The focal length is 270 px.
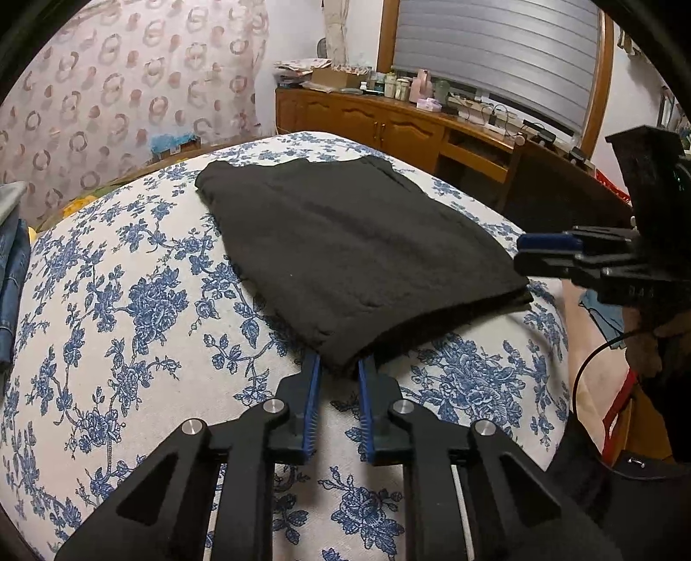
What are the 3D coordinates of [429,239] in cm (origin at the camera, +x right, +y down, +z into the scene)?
(6.5, -3.2, 20.1)

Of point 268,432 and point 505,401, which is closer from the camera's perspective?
point 268,432

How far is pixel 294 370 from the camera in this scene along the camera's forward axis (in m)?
0.13

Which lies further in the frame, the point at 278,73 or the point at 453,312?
the point at 278,73

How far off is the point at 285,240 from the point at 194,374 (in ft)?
0.35

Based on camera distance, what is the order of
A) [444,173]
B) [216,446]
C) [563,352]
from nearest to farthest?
[216,446], [563,352], [444,173]

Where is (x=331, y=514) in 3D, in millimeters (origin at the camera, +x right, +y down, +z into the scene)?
(-5, 98, 81)

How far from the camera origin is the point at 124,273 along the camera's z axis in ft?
0.53

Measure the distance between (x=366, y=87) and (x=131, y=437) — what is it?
6.551 feet

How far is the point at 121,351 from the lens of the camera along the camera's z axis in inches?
4.62

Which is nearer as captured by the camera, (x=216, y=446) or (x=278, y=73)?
(x=216, y=446)

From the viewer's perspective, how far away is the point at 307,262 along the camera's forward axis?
0.549ft

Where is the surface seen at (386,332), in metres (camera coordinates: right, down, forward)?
(0.020, 0.025, 0.129)

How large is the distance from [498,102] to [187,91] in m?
2.03

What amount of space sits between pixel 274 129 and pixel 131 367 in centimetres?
236.0

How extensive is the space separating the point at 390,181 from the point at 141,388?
28.9 cm

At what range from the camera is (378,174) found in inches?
11.34

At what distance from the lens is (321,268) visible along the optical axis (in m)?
0.16

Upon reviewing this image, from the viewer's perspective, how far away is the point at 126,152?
1225 millimetres

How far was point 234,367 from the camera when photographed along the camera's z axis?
127 mm

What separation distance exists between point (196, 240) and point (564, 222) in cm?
90.9

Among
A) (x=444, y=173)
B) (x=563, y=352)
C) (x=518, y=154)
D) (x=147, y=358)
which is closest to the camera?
(x=147, y=358)

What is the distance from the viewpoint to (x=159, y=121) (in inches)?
50.52
